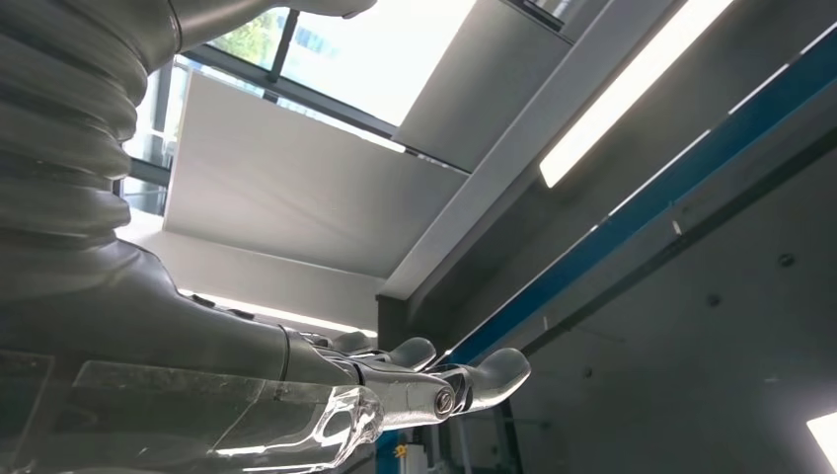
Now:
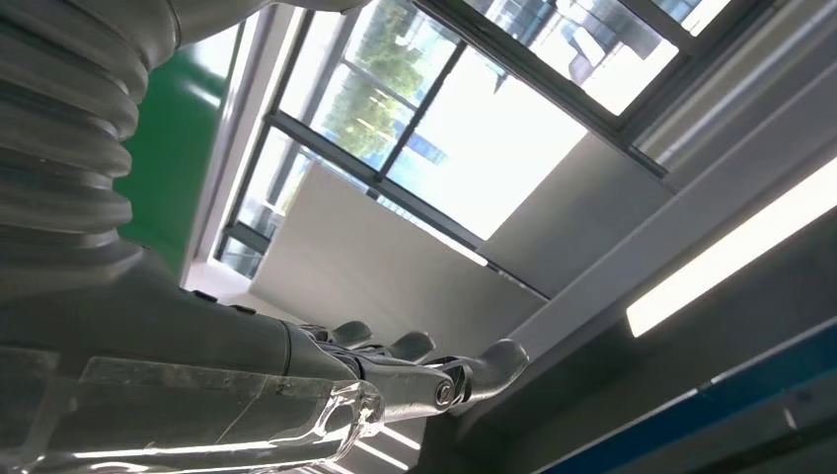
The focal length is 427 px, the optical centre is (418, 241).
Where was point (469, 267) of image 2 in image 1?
[388, 157]
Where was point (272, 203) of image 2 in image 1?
[160, 130]
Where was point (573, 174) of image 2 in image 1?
[474, 40]
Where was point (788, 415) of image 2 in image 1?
[675, 224]
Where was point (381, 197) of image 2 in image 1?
[281, 99]
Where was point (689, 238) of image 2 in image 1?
[588, 88]
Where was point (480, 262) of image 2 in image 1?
[398, 149]
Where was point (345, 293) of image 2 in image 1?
[269, 209]
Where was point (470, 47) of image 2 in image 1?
out of view
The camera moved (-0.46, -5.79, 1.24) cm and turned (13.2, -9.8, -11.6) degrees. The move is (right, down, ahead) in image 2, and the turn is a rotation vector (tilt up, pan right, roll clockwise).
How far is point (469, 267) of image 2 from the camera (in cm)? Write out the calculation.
In image 1: (388, 157)
Lens distortion: small
Without the rotation = (388, 157) rotated by (-13.2, 9.8, 11.6) degrees = (468, 259)
Disparity in y = 259 - 267 = -8 px, too small to triangulate
Depth by eye ≈ 302.1 cm
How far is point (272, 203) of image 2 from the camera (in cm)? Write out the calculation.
In image 1: (160, 130)
Lens distortion: small
Without the rotation = (160, 130) rotated by (-13.2, 9.8, 11.6) degrees = (273, 198)
Disparity in y = 198 - 203 = -5 px, too small to triangulate
Depth by eye ≈ 346.2 cm
